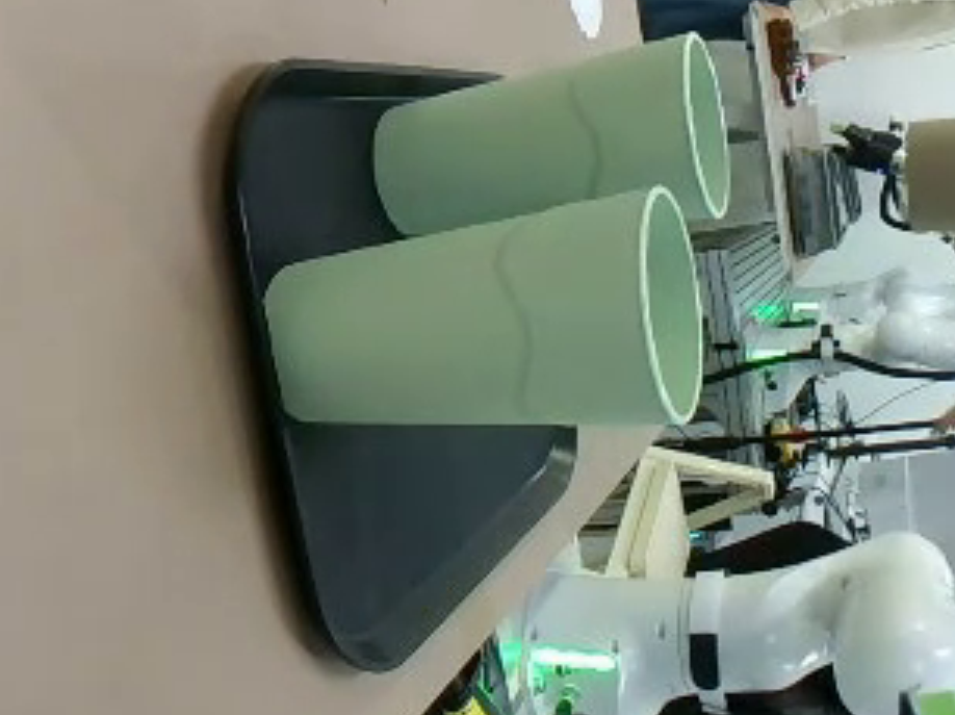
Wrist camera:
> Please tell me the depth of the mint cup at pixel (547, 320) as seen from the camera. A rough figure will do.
14 inches.
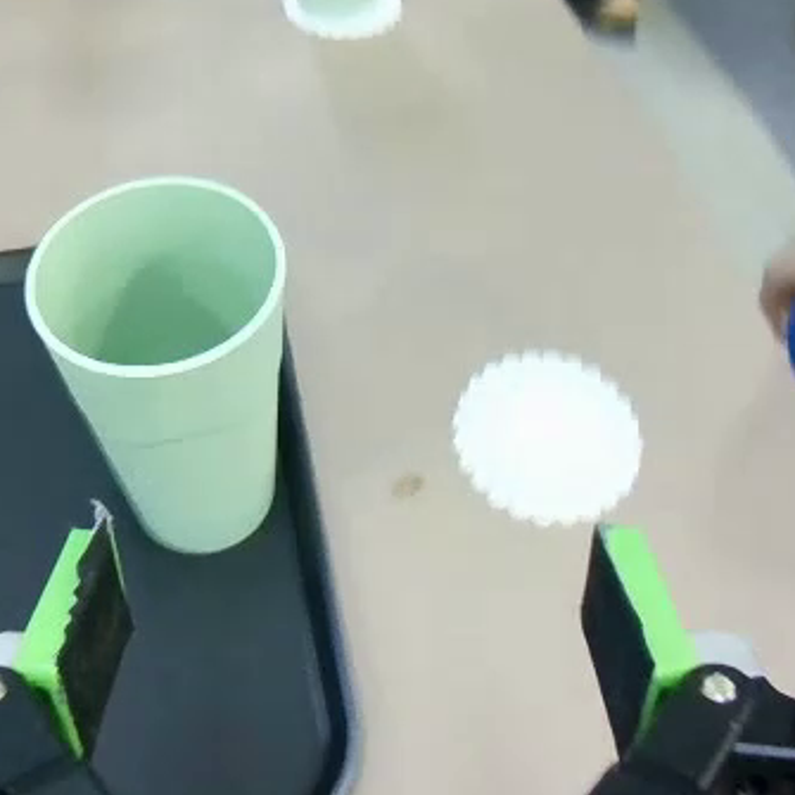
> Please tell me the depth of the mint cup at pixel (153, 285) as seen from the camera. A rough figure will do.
13 inches.
